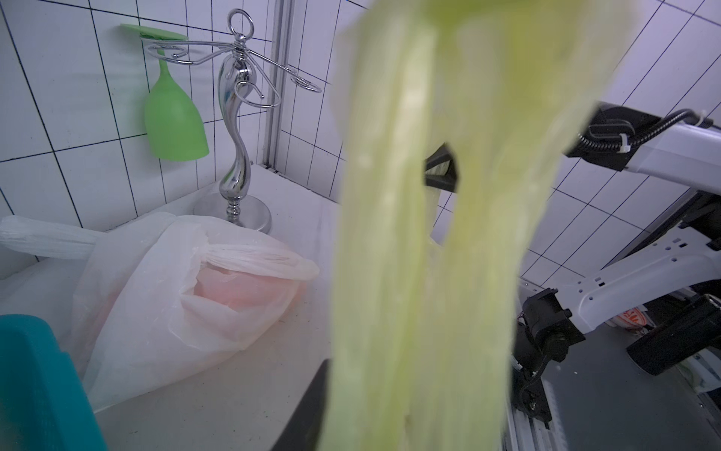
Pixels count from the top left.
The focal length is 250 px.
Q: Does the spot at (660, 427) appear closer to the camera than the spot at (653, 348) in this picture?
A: Yes
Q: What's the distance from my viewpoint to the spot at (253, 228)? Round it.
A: 51 centimeters
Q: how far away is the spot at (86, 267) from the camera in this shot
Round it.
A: 28 centimeters
